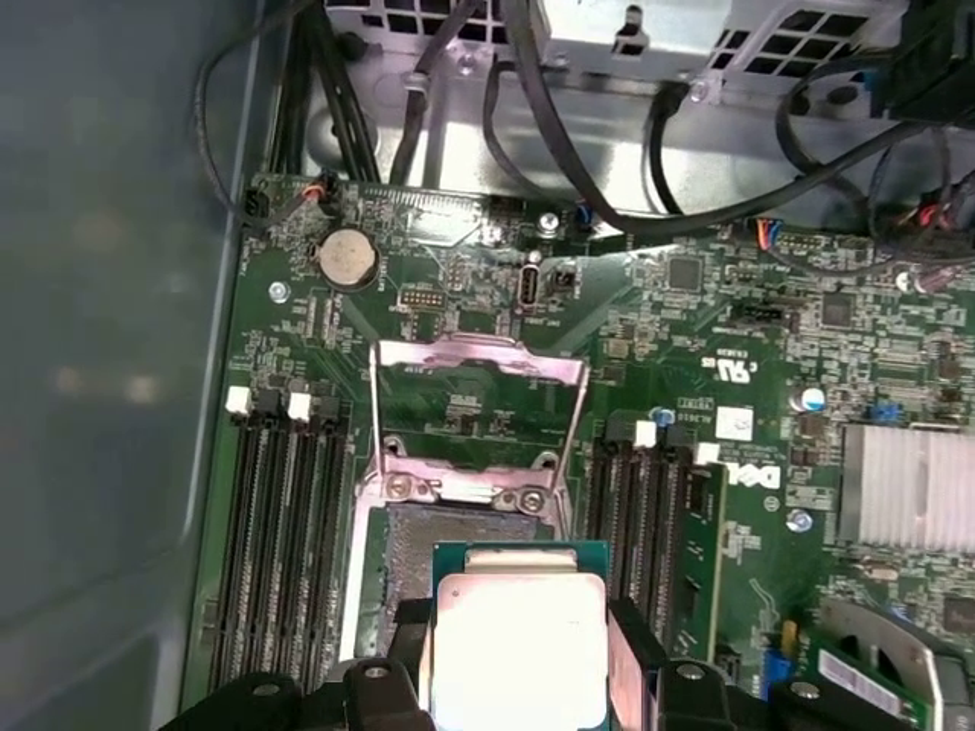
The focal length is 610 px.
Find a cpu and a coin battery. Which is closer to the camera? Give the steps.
Cpu: pixel (518, 648), depth ≈ 14.4 cm
Coin battery: pixel (346, 259), depth ≈ 21.4 cm
Compare the depths: 14.4 < 21.4
Closer to the camera: cpu
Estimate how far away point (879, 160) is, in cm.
21.8
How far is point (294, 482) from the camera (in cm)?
21.1
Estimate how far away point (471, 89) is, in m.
0.239
